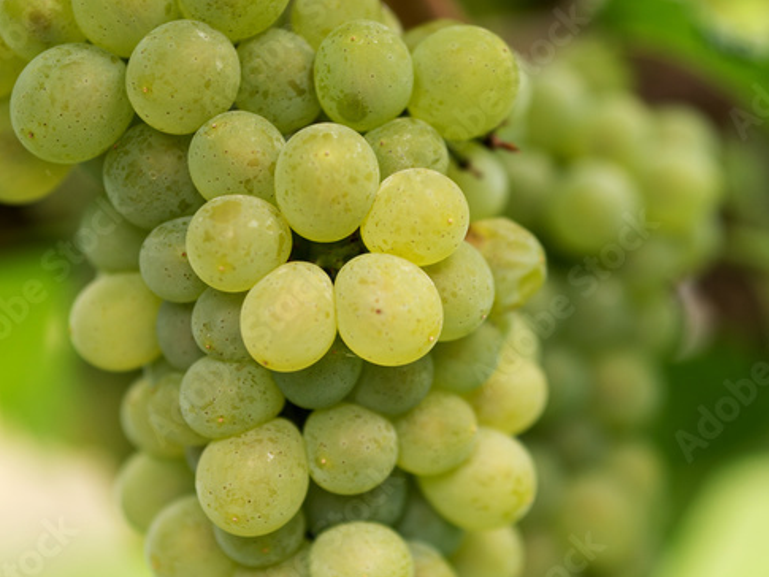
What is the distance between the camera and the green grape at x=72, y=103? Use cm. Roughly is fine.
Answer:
That's 20cm.
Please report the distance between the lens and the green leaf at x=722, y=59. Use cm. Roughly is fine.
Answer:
That's 28cm.
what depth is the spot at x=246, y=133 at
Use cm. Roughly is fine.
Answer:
Roughly 20cm from the viewpoint.
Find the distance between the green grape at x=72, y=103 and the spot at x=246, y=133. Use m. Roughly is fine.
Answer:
roughly 0.02m
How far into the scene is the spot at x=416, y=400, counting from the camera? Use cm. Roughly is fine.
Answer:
21cm.
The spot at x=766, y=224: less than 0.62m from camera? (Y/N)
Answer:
Y
